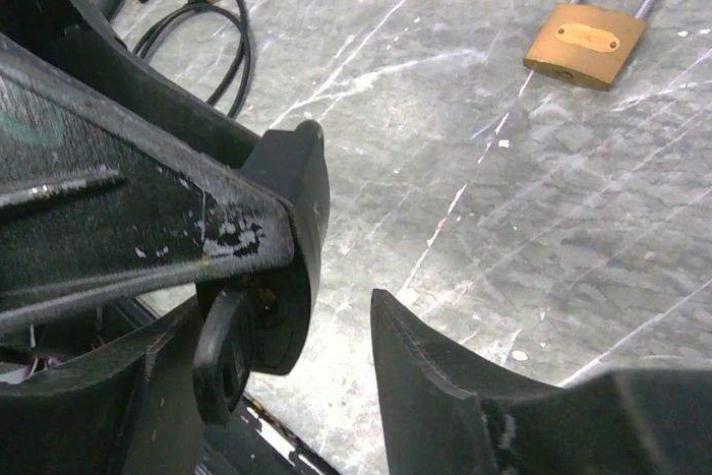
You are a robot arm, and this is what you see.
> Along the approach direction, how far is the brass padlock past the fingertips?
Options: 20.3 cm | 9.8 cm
20.3 cm
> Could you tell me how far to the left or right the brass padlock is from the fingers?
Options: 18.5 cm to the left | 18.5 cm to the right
18.5 cm to the right
